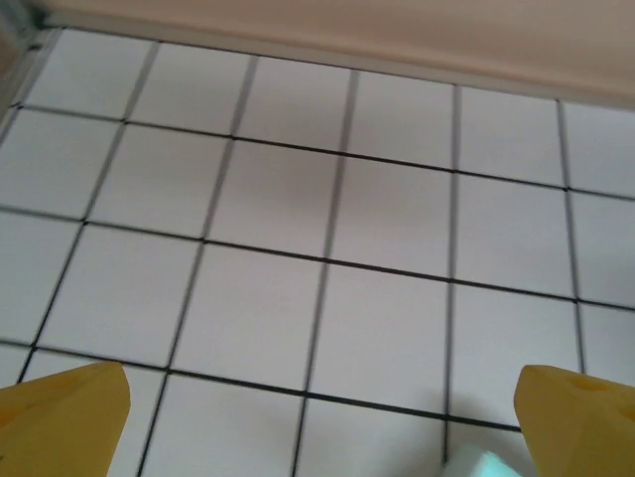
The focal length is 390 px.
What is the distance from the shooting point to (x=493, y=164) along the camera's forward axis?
0.35 m

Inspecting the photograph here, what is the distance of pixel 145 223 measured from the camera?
0.32 metres

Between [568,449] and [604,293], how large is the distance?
0.964 feet

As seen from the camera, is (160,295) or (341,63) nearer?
(160,295)

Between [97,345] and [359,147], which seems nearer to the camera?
[97,345]

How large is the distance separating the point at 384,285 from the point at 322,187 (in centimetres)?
9.8

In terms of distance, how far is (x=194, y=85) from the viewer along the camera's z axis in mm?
369

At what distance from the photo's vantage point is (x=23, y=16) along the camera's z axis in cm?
40.2

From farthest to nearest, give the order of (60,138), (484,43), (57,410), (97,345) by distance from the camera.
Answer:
(484,43), (60,138), (97,345), (57,410)

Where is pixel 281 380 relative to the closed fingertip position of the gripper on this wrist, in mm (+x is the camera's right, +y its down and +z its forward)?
(-26, 65, 185)

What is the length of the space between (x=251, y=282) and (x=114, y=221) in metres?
0.12

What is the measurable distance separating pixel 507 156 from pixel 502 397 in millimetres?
205

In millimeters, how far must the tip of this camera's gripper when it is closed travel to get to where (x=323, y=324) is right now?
202

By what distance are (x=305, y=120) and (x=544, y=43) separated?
0.769ft

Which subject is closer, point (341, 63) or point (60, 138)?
point (60, 138)

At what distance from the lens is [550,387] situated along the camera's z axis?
82mm

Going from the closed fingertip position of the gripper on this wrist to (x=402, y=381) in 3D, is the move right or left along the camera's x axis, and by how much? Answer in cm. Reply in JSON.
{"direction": "right", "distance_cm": 6.1}

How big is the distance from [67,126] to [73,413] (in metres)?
0.35

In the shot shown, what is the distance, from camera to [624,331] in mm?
298

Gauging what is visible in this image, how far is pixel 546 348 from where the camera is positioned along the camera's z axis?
29.2 centimetres

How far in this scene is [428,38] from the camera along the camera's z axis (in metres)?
0.38

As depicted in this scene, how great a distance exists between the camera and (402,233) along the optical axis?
322mm

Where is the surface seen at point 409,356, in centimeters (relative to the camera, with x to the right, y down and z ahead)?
(6.9, 8.5, 28.7)

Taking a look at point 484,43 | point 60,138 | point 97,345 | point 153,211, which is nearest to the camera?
point 97,345

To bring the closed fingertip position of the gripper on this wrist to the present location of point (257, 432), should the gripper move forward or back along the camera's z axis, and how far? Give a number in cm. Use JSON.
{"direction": "forward", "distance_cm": 17.2}

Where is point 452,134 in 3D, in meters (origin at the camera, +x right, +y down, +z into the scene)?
(0.126, -0.097, 0.358)

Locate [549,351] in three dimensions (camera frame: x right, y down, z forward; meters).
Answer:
(0.175, 0.083, 0.291)
